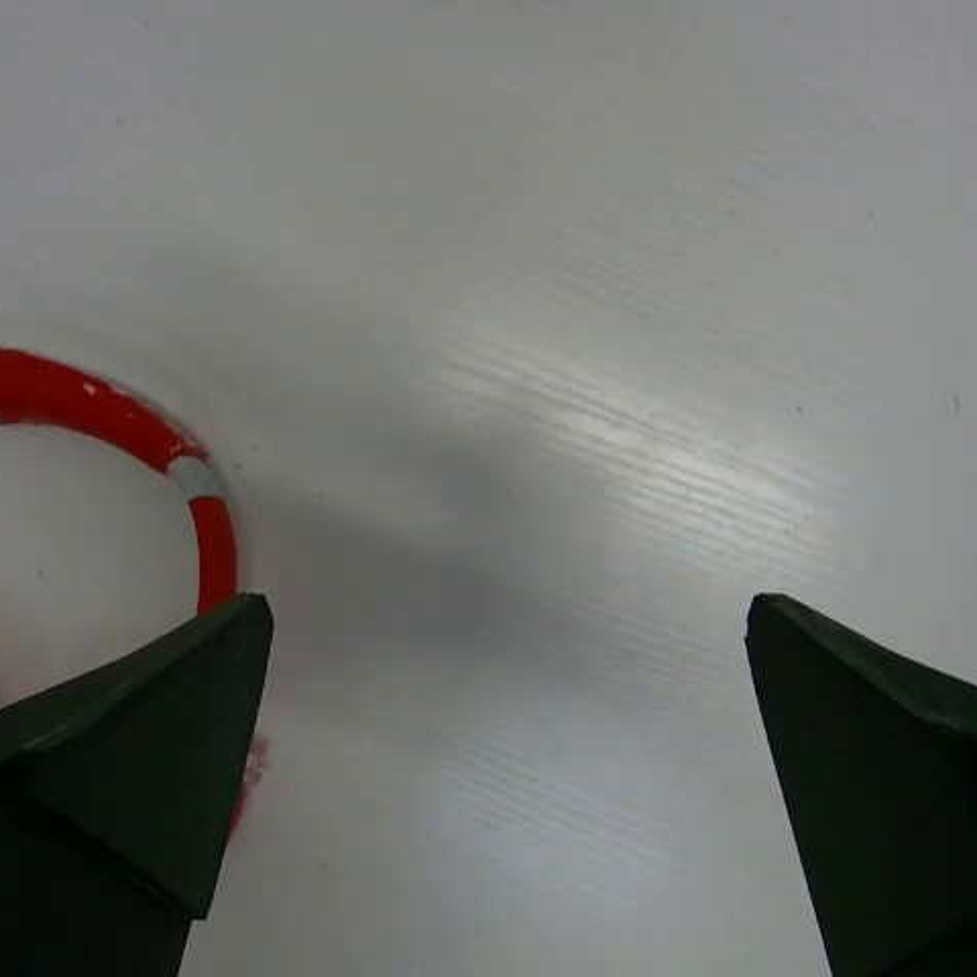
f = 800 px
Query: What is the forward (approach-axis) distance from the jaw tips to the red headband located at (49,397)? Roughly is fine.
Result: Approx. 5 in.
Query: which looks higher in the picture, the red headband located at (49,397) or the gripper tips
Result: The red headband located at (49,397) is higher in the picture.
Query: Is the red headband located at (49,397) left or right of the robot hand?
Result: That's left.
